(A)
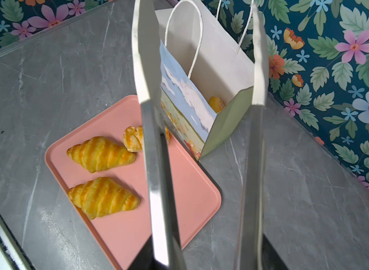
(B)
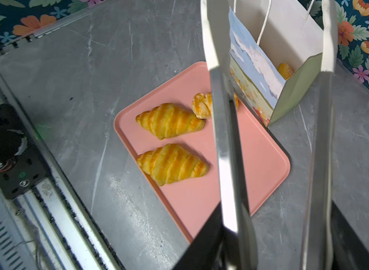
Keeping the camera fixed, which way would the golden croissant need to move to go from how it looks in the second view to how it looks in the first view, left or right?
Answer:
Left.
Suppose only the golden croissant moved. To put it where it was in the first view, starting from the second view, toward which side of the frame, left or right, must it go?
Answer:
Left.
